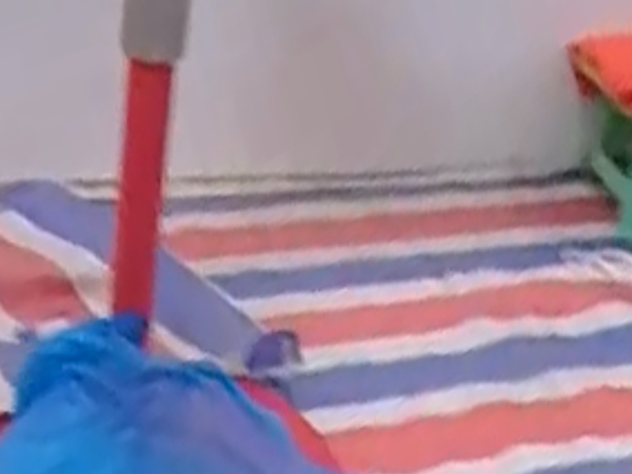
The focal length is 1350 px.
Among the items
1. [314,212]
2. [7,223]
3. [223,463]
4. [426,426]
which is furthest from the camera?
[314,212]

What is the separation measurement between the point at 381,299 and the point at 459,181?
402mm

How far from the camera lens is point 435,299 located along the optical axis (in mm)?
1676

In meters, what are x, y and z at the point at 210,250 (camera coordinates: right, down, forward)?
(-0.135, 0.017, 1.731)

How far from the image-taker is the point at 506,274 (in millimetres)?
1765

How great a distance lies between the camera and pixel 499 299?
171.5 cm

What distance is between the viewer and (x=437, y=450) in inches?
56.75

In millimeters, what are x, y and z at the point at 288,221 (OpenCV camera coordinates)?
(-37, -21, 1802)

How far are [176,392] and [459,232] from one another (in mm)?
935

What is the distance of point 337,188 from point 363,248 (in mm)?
146

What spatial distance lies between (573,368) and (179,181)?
54.7 centimetres

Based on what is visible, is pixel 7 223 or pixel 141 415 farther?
pixel 7 223

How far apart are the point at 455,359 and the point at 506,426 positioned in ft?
0.344

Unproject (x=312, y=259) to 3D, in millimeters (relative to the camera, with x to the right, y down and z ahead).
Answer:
(-4, 29, 1752)

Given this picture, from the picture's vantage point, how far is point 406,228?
185.7 centimetres

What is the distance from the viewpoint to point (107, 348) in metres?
1.004

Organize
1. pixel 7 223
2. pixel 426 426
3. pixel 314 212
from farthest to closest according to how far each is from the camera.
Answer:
pixel 314 212, pixel 7 223, pixel 426 426

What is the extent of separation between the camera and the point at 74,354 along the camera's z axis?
1.006 metres

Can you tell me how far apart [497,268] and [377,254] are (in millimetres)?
161

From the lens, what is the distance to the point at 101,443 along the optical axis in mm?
922

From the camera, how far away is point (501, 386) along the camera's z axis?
60.26 inches

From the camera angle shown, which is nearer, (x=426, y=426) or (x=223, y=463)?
(x=223, y=463)

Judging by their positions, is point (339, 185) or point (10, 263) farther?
point (339, 185)
